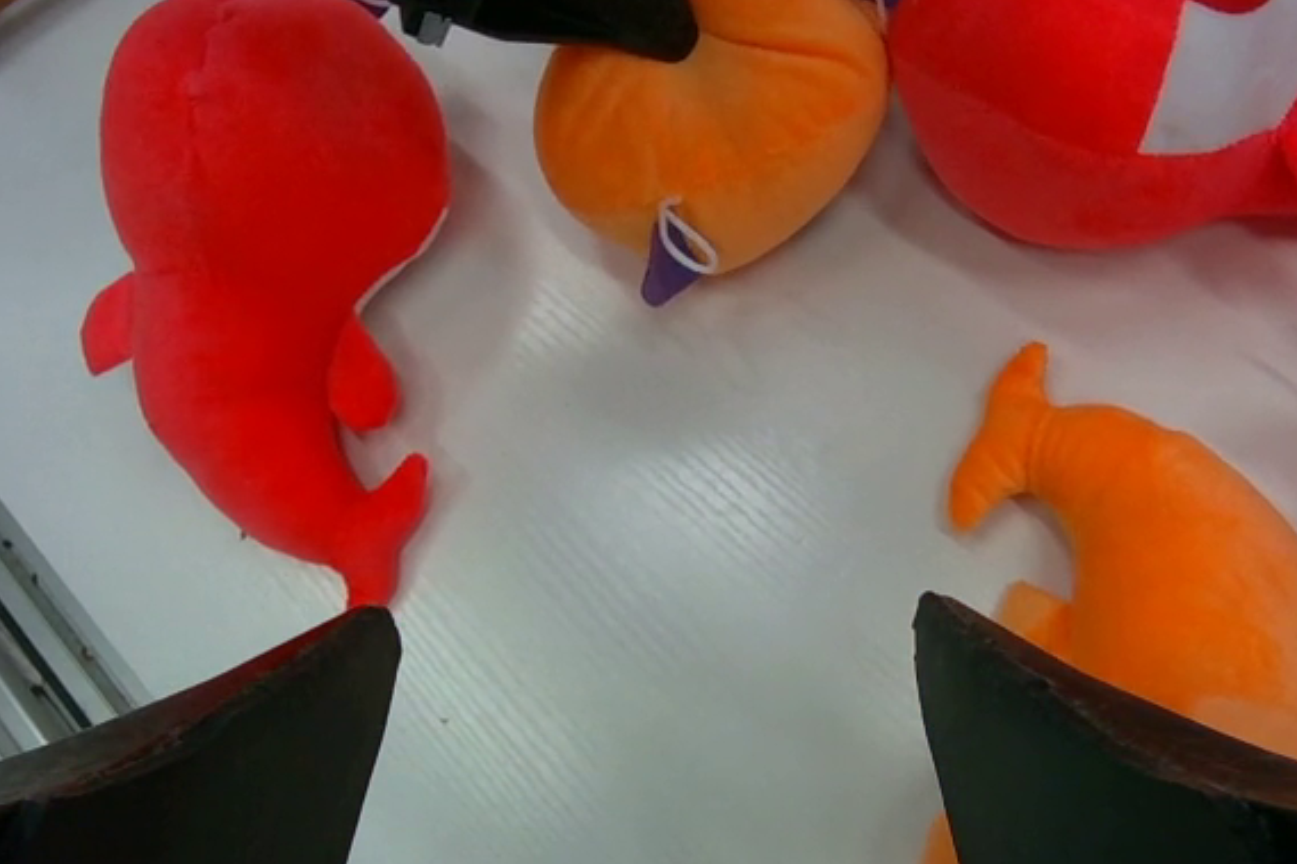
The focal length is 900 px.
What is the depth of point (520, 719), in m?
0.316
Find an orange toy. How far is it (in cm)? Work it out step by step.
Location: (696, 158)
Opposite edges: (579, 218), (854, 0)
Apparent span = √((854 - 579)² + (218 - 0)²) = 351 px
True span ≈ 10.6 cm
Distance from the camera = focal length · true span / apparent span = 900 · 10.6 / 351 = 27.2 cm
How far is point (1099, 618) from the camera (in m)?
0.245
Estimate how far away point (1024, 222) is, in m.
0.280
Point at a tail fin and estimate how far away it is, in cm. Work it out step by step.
Location: (990, 475)
Opposite edges: (971, 527), (1048, 354)
Apparent span = √((1048 - 971)² + (527 - 354)²) = 189 px
True span ≈ 6.5 cm
Distance from the camera = focal length · true span / apparent span = 900 · 6.5 / 189 = 31.0 cm
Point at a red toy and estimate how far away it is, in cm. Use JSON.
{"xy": [272, 124], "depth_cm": 27.6}
